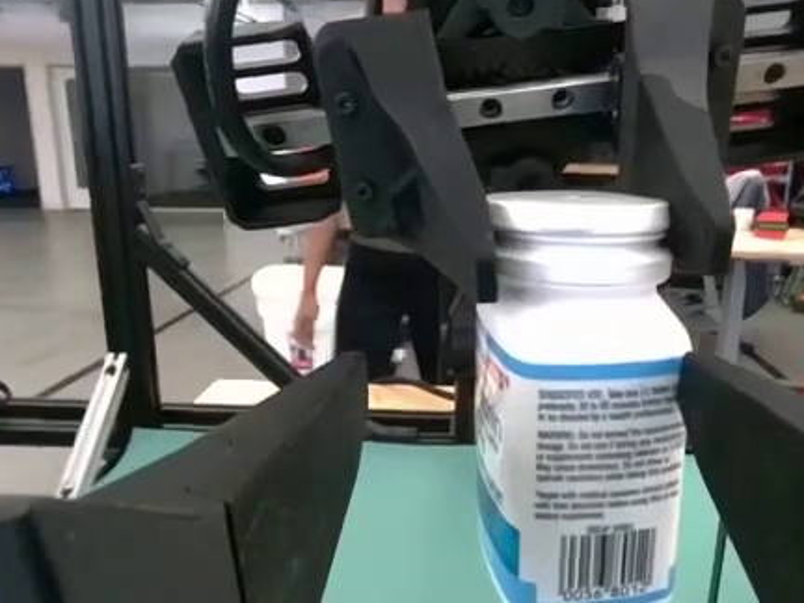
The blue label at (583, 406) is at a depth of 4 inches.
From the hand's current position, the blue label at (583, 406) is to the right.
